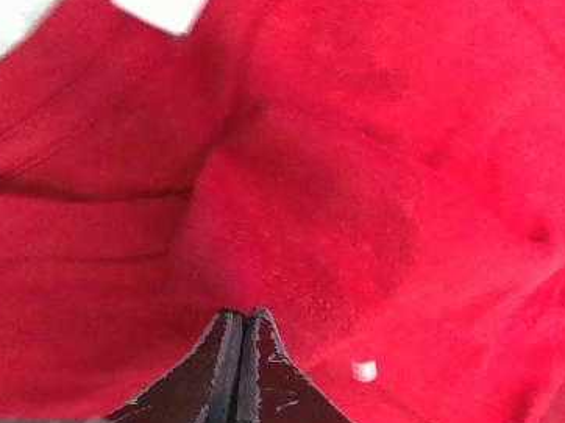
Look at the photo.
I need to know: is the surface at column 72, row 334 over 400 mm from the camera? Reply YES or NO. NO.
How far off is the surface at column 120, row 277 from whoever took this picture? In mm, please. It's roughly 180 mm from the lens.
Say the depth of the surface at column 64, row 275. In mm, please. Maybe 172 mm.
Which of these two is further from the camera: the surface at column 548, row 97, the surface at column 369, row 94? I think the surface at column 548, row 97.
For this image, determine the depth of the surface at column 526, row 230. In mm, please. It's about 229 mm away.
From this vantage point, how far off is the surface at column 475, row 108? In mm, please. It's about 206 mm away.
